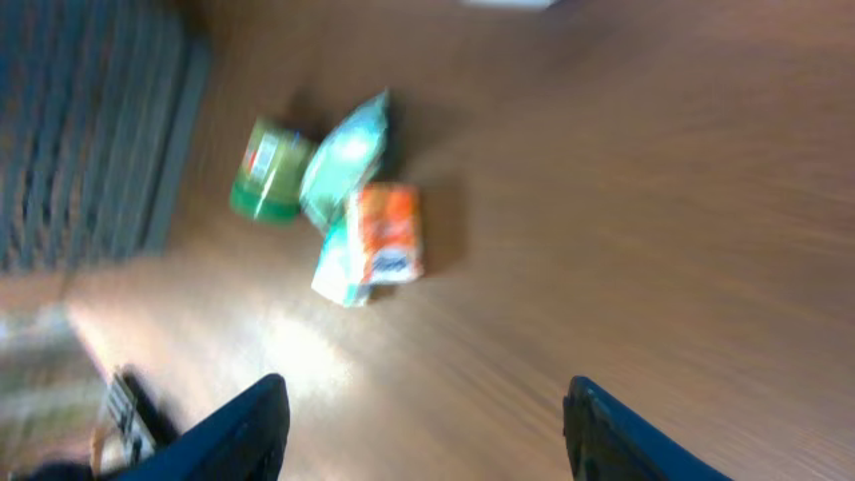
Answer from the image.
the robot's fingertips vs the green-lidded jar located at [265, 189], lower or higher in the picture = lower
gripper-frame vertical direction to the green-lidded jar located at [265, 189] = down
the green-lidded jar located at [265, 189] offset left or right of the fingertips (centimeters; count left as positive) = +15
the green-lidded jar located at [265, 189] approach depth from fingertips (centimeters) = 32
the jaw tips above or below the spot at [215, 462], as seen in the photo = above
